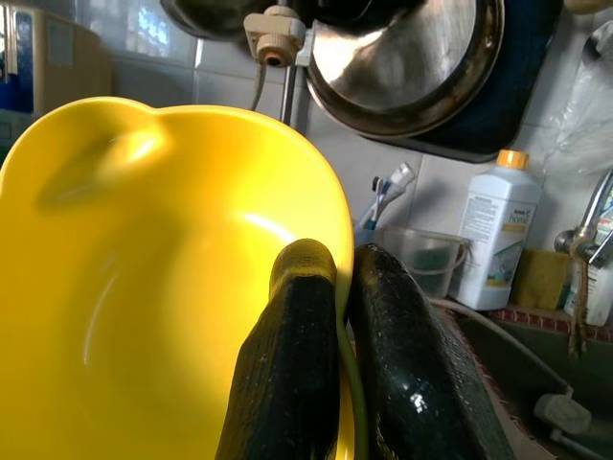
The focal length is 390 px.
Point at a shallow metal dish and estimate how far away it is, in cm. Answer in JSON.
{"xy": [397, 79], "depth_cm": 52.3}
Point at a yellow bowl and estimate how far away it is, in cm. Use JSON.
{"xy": [149, 219], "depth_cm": 15.2}
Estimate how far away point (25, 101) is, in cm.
41.3
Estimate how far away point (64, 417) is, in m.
0.130
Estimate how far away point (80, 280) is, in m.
0.148
